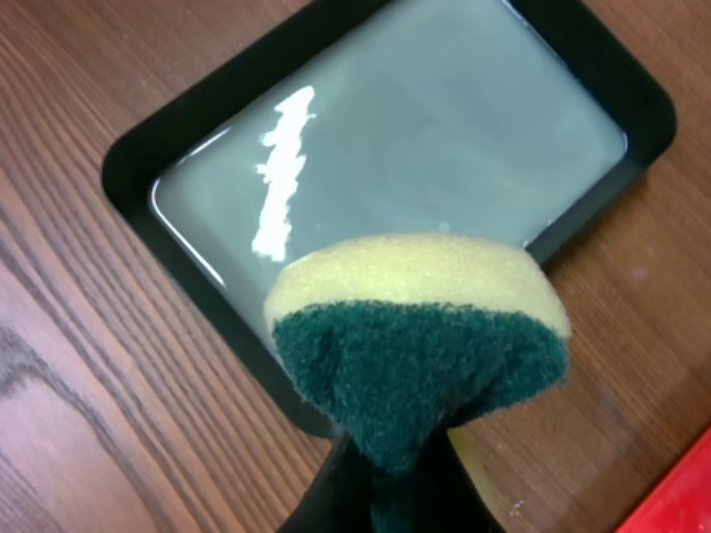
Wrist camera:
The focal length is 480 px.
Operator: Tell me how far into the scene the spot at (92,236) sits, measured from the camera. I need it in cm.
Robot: 28.4
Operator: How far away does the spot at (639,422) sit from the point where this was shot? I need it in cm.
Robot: 26.9
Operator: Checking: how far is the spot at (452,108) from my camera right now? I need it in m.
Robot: 0.292
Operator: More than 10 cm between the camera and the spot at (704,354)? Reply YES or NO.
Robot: YES
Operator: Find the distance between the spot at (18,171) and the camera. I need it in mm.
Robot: 290
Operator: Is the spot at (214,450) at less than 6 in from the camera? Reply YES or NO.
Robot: NO
